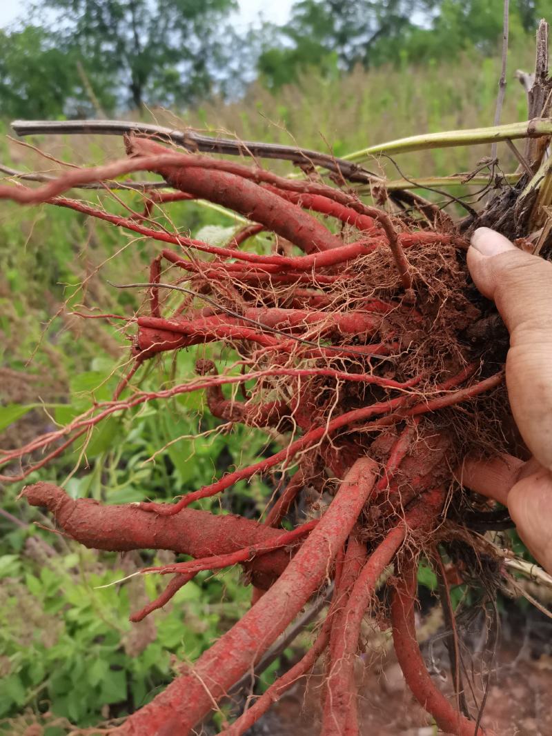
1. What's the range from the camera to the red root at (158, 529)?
~0.23 meters
